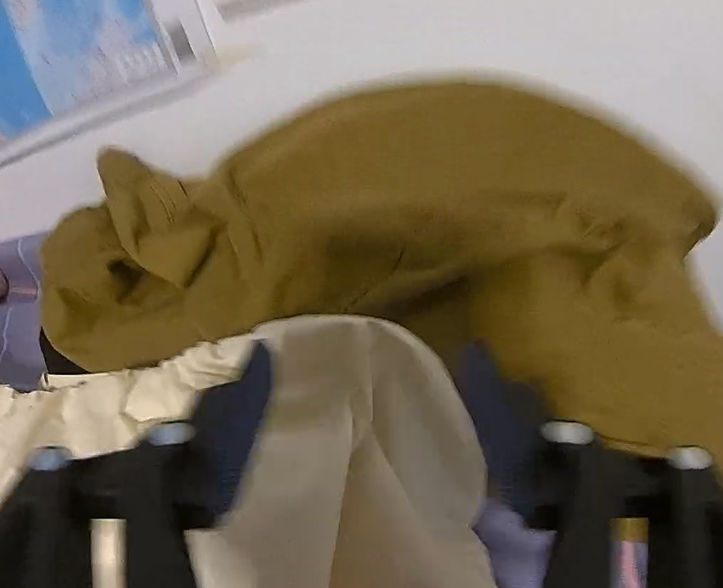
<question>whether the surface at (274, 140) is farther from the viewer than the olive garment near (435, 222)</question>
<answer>Yes.</answer>
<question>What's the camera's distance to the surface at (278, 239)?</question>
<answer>8.7 inches.</answer>
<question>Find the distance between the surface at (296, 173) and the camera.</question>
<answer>9.2 inches.</answer>
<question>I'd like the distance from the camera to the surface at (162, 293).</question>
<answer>10.2 inches.</answer>
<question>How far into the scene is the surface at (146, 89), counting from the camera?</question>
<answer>11.0 inches.</answer>
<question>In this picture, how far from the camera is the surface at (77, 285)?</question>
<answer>10.1 inches.</answer>
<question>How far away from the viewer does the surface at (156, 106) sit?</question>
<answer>11.4 inches.</answer>
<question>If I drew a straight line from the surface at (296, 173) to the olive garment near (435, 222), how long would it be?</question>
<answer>3.4 inches.</answer>
